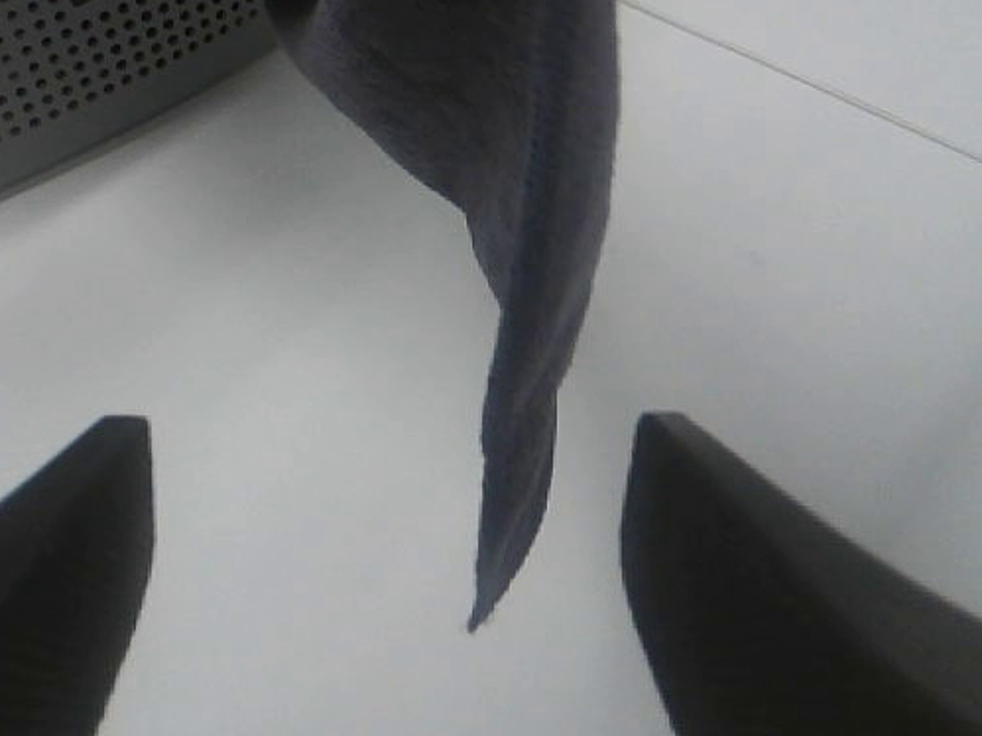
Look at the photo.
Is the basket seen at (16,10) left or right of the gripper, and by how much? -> left by 16.2 centimeters
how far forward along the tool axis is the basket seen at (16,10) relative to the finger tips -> ~35.9 centimeters
